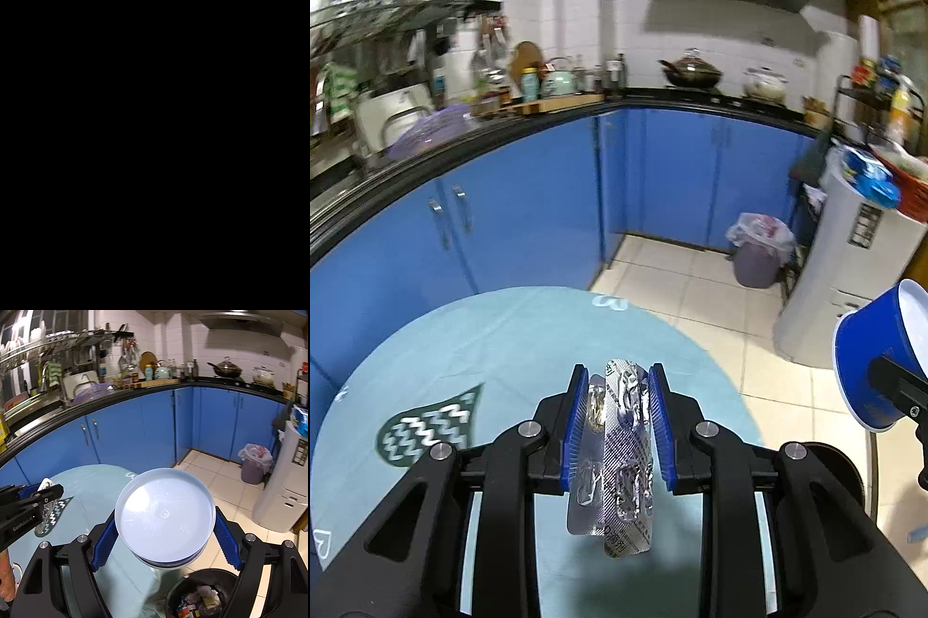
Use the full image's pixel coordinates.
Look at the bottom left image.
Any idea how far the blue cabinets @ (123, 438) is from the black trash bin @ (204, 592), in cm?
85.7 centimeters
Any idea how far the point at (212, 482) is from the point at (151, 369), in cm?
133.2 centimeters
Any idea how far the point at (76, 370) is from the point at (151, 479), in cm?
125.2 centimeters
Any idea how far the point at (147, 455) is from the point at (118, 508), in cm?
96.1 centimeters
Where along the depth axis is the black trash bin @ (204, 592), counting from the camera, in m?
0.356 meters
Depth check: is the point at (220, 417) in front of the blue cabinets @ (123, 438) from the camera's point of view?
no
